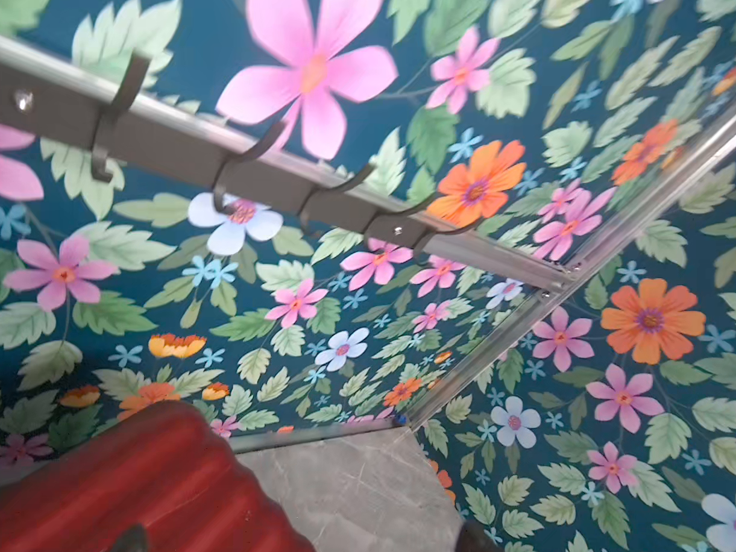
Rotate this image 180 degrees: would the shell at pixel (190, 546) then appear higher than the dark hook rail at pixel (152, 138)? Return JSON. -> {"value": "yes"}
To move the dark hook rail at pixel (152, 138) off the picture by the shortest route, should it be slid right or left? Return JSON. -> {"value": "left"}
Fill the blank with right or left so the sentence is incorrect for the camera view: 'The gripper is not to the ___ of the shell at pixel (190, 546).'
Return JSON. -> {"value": "right"}
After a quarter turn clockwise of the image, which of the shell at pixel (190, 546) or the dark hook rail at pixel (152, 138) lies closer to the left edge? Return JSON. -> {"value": "the shell"}
